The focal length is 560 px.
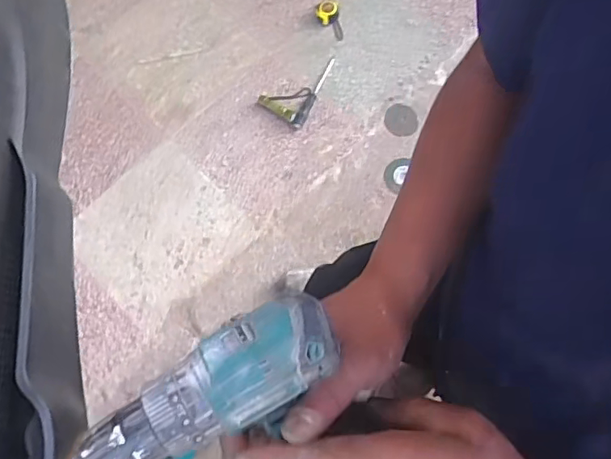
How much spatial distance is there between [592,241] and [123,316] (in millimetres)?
1342

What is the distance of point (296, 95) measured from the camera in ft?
5.174

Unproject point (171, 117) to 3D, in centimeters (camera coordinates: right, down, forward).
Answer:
(-38.2, -32.0, 158.9)

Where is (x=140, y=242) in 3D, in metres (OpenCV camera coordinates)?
(-0.444, 0.036, 1.495)

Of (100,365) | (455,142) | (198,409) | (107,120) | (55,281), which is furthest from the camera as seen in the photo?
(107,120)

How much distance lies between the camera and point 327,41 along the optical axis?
1614mm

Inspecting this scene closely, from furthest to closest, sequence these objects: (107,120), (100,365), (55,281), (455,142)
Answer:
1. (107,120)
2. (100,365)
3. (55,281)
4. (455,142)

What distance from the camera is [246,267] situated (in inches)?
57.64

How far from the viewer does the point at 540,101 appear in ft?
1.024

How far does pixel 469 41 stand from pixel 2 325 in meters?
1.437

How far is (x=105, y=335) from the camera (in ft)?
4.720

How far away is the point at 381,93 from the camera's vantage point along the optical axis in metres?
1.568

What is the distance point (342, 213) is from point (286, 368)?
121.6 cm

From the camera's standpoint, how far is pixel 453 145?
17.79 inches

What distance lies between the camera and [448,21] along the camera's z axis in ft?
5.376

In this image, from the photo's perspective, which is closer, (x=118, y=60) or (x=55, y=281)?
(x=55, y=281)

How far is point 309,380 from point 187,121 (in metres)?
1.368

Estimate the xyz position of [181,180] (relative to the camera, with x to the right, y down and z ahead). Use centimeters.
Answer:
(-34.1, -13.4, 152.7)

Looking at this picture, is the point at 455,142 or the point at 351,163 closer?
the point at 455,142

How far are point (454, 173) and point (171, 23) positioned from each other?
1416 millimetres

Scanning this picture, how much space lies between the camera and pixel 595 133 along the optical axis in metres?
0.278

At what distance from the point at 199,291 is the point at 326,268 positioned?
0.624 m

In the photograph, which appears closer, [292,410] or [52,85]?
[292,410]
